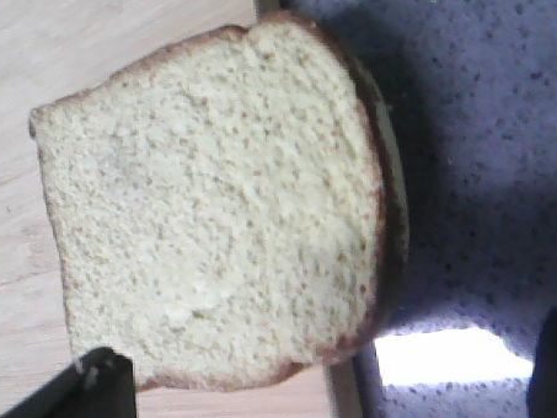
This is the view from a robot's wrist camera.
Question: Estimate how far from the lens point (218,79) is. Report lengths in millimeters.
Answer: It's about 190 mm away.

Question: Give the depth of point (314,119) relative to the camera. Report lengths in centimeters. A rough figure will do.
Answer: Estimated at 17 cm.

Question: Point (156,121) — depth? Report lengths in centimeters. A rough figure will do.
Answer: That's 21 cm.

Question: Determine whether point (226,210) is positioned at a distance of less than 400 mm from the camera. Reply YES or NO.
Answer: YES

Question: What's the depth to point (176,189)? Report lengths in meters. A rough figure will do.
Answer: It's about 0.20 m away.

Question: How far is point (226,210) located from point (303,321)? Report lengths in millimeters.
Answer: My estimate is 42 mm.

